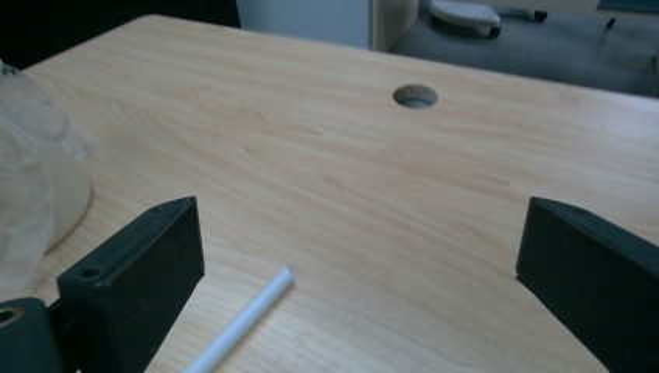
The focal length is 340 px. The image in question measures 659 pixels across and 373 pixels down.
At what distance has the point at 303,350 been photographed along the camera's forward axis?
0.199 metres

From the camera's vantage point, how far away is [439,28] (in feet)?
6.028

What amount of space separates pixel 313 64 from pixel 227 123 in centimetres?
14.9

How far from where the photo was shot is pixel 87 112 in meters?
0.406

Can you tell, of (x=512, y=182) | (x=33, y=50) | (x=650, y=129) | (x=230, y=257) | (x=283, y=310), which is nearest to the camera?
(x=283, y=310)

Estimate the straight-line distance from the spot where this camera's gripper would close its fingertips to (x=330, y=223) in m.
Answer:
0.150

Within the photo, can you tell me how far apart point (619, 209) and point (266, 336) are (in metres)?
0.265

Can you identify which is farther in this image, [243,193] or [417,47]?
[417,47]

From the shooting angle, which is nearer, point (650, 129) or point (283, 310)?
point (283, 310)

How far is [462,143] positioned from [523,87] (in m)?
0.126

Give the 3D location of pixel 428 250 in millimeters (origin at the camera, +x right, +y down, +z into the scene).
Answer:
(70, 46, 237)

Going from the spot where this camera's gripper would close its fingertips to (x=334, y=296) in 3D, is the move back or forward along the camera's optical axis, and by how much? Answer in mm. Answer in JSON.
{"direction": "forward", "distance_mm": 108}

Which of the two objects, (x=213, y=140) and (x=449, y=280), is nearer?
(x=449, y=280)

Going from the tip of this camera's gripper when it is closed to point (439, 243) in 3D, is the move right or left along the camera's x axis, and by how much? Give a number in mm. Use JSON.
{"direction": "right", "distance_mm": 70}

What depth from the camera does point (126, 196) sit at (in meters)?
0.301

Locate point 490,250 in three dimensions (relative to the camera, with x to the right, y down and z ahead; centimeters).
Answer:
(11.1, 4.5, 23.2)

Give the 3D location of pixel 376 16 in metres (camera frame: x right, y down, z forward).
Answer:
(0.211, -0.746, 1.477)

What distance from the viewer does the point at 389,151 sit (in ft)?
1.025

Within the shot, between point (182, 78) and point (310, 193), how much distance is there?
28.2 cm

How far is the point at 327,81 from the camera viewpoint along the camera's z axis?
0.410 metres

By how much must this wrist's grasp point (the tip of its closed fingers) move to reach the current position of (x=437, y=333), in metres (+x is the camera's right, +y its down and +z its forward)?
(0.055, 0.080, 0.086)

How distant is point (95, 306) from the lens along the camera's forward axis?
0.183ft

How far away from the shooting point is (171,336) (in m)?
0.211

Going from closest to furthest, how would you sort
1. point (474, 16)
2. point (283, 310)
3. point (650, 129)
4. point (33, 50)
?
point (283, 310)
point (650, 129)
point (33, 50)
point (474, 16)

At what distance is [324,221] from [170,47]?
42.8cm

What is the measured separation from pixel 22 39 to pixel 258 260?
1556 mm

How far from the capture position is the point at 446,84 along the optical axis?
1.262 feet
